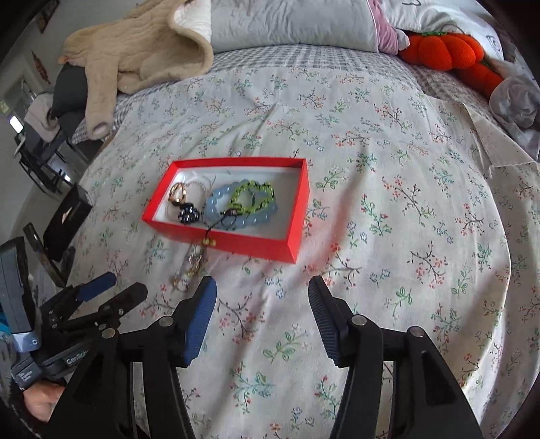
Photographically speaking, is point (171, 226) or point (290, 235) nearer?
point (290, 235)

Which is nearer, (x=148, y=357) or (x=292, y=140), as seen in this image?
(x=148, y=357)

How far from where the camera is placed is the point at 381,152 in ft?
0.829

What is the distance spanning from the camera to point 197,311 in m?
0.085

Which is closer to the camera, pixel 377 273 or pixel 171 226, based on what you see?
pixel 377 273

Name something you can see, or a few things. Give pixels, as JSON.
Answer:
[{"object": "green bead bracelet", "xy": [251, 196]}, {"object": "black box", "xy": [68, 216]}, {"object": "pale blue bead bracelet", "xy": [213, 201]}, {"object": "beige fleece garment", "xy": [134, 50]}, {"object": "orange plush pumpkin", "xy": [445, 50]}, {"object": "grey pillow", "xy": [290, 24]}]

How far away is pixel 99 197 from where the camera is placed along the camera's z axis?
356 millimetres

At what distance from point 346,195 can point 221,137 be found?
232 mm

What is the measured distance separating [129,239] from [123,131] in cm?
50.4

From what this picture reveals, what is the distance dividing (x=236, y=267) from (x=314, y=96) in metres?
0.363

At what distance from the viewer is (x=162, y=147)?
372mm

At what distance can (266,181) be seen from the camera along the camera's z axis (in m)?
0.220

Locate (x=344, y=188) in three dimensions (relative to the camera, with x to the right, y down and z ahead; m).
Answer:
(0.100, -0.049, 0.242)

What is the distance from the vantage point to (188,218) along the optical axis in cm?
21.4

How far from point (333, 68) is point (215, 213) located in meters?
0.425

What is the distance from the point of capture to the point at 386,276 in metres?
0.185

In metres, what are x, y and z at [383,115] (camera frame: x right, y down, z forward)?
(0.229, -0.216, 0.305)

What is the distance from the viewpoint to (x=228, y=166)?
0.785ft
